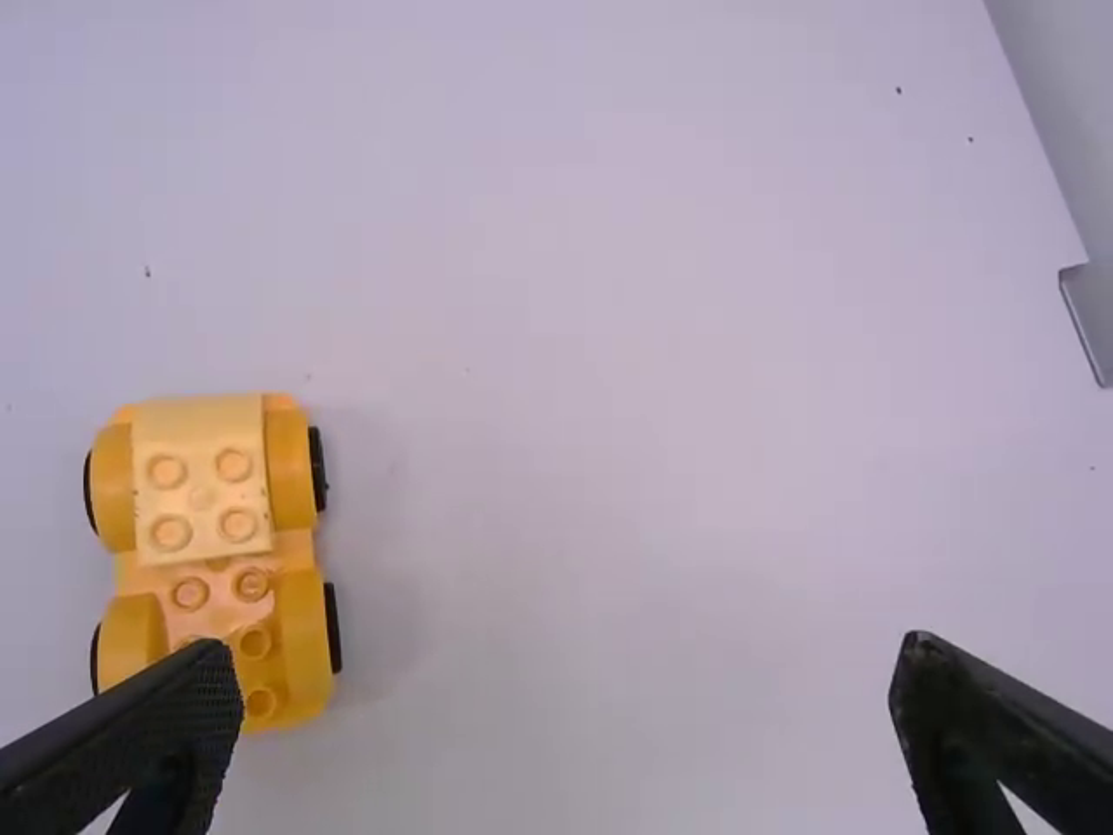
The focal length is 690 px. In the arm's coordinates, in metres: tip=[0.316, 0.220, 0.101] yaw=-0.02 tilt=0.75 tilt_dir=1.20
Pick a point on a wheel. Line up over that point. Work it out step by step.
Wheel: pixel (331, 590)
Where the gripper would land: (435, 630)
Offset right in the picture ≈ -0.032 m
Offset up in the picture ≈ 0.012 m
Picture right, in the arm's axes = (cos(yaw), sin(yaw)) = (cos(-0.02), sin(-0.02)) = (1.000, -0.020)
Picture up, in the arm's axes = (-sin(yaw), cos(yaw)) = (0.020, 1.000)
Move = offset right × picture right + offset up × picture up = -0.032 × (1.000, -0.020) + 0.012 × (0.020, 1.000) = (-0.032, 0.013) m
Goal = tip + move = (0.316, 0.220) + (-0.032, 0.013) = (0.284, 0.233) m
Length of the move = √((-0.032)² + 0.013²) = 0.035 m
Lined up before the move (within 0.02 m)? 0.035 ≥ 0.02, so no
